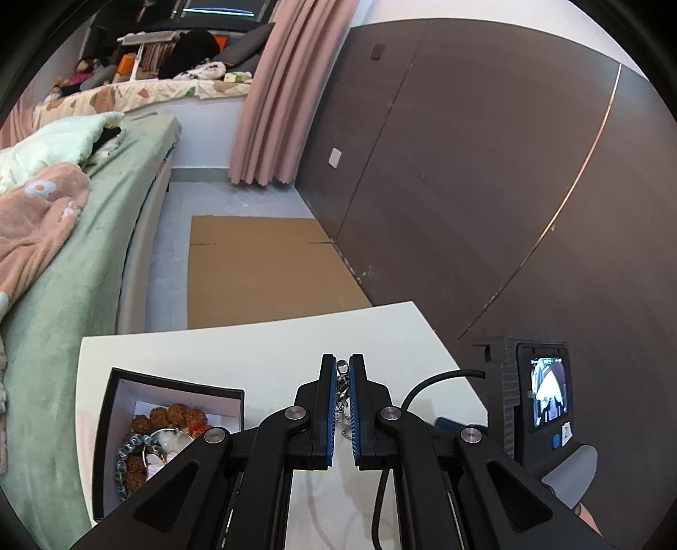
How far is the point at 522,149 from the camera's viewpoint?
45.2 cm

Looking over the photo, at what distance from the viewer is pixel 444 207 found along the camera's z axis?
2.297 feet

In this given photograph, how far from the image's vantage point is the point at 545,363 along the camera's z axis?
12.1 cm

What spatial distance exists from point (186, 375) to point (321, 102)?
5.280 ft

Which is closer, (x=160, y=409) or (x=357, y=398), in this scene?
(x=357, y=398)

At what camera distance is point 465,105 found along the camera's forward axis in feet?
1.820

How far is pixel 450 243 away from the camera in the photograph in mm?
695

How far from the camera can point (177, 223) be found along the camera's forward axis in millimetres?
1009

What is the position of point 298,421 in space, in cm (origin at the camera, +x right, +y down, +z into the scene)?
(-1.3, 3.9, 7.3)

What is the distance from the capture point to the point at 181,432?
0.150 meters

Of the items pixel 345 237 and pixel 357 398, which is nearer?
pixel 357 398

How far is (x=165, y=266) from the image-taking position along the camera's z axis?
0.816 m

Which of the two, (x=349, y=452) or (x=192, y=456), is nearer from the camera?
(x=192, y=456)

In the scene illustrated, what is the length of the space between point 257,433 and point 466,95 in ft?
2.907

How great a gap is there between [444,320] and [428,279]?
5.32 inches

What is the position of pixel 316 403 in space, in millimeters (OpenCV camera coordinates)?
(-8, 37, 83)

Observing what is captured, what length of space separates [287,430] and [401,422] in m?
0.036
